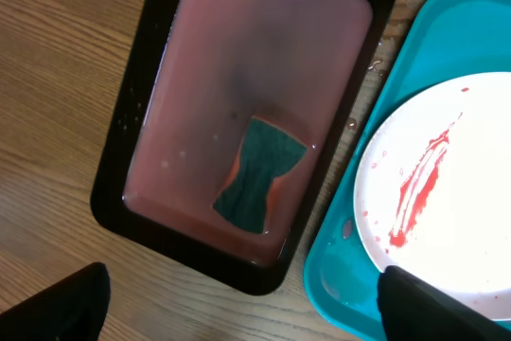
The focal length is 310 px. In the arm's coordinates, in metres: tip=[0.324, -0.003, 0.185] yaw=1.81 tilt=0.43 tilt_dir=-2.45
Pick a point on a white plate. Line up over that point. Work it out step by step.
White plate: pixel (466, 128)
Where the gripper would land: (284, 195)
Gap right in the image ~ 0.144 m
Gap up in the image ~ 0.060 m
Image right, in the arm's axes = (cos(yaw), sin(yaw)) = (cos(1.81), sin(1.81)) = (-0.237, 0.972)
Image up, in the arm's axes = (-sin(yaw), cos(yaw)) = (-0.972, -0.237)
Move = gap right * image right + gap up * image up = 0.144 * (-0.237, 0.972) + 0.060 * (-0.972, -0.237) = (-0.092, 0.126) m
New position = tip + move = (0.324, -0.003) + (-0.092, 0.126) = (0.232, 0.123) m
Length of the move = sqrt((-0.092)**2 + 0.126**2) = 0.156 m
Lined up before the move (within 0.02 m)? 0.156 >= 0.02, so no
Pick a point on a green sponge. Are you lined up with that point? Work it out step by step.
Green sponge: pixel (272, 152)
Where the gripper would land: (284, 195)
Gap right in the image ~ -0.009 m
Gap up in the image ~ 0.039 m
Image right, in the arm's axes = (cos(yaw), sin(yaw)) = (cos(1.81), sin(1.81)) = (-0.237, 0.972)
Image up, in the arm's axes = (-sin(yaw), cos(yaw)) = (-0.972, -0.237)
Move = gap right * image right + gap up * image up = -0.009 * (-0.237, 0.972) + 0.039 * (-0.972, -0.237) = (-0.036, -0.018) m
New position = tip + move = (0.324, -0.003) + (-0.036, -0.018) = (0.288, -0.021) m
Length of the move = sqrt((-0.036)**2 + (-0.018)**2) = 0.040 m
Lined up (within 0.02 m)? 0.040 >= 0.02, so no
